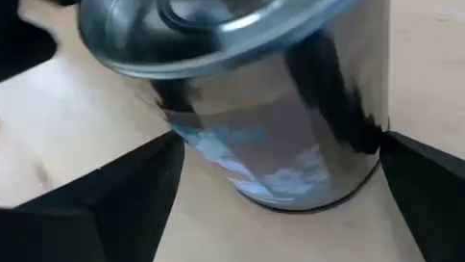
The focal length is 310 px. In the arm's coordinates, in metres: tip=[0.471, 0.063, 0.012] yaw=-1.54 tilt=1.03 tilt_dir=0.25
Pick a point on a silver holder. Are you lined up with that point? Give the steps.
Silver holder: at (249, 73)
Spot straight below the gripper: (286, 144)
Offset right in the image ≈ 0.008 m, after correcting for the viewing angle (in raw pixels, the point is left of the landing spot)
Offset up in the image ≈ -0.013 m, after correcting for the viewing angle (in raw pixels, the point is above the landing spot)
Image right, in the arm's axes = (cos(yaw), sin(yaw)) = (cos(-1.54), sin(-1.54)) = (0.031, -1.000)
Image up, in the arm's axes = (-sin(yaw), cos(yaw)) = (1.000, 0.031)
Move = offset right · image right + offset up · image up = 0.008 · (0.031, -1.000) + (-0.013) · (1.000, 0.031) = (-0.013, -0.008) m
Goal = tip + move = (0.471, 0.063) + (-0.013, -0.008) = (0.458, 0.055) m
Distance to move = √((-0.013)² + (-0.008)²) = 0.015 m
Lined up (within 0.02 m)? 0.015 < 0.02, so yes
